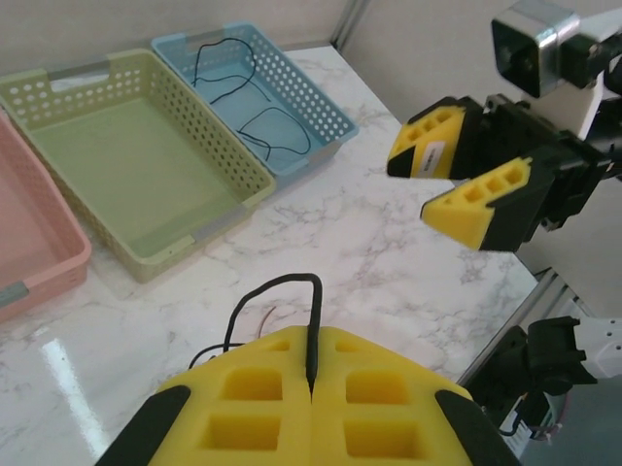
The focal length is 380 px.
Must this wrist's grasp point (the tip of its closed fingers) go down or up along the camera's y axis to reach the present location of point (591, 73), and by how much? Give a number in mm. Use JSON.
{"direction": "up", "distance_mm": 112}

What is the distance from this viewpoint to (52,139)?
0.506 m

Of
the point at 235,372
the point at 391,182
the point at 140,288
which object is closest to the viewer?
the point at 235,372

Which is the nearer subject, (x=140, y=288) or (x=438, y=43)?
(x=140, y=288)

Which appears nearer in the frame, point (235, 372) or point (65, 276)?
point (235, 372)

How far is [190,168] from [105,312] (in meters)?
0.239

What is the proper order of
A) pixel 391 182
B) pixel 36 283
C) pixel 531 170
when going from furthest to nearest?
pixel 391 182, pixel 36 283, pixel 531 170

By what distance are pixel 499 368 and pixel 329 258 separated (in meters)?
0.301

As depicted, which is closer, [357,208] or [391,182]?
[357,208]

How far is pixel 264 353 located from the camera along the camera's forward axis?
7.7 centimetres

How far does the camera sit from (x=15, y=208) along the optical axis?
17.47 inches

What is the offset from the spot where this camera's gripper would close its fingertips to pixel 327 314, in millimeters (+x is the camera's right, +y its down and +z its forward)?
(24, 86, 440)

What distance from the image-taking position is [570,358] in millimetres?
465

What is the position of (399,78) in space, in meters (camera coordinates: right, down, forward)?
(0.212, -0.361, 0.884)

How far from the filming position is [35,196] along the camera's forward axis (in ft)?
1.471

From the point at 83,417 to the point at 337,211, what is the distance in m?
0.442

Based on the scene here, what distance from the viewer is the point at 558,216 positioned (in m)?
0.234

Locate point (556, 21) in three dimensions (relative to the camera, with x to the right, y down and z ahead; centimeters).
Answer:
(12.6, -10.7, 19.1)

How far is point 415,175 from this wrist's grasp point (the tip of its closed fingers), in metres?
0.210

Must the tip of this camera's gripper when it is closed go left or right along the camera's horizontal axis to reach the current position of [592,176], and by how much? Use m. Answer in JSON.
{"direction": "right", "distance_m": 0.161}

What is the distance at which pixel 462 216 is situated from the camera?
217 millimetres

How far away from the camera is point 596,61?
7.46 inches

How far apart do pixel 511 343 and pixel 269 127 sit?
21.96 inches

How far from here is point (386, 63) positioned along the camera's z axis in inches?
35.25

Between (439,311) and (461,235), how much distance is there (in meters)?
0.428

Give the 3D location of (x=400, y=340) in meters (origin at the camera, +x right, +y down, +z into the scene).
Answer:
(0.136, 0.160, 0.560)

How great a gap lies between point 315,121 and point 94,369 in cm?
51.3
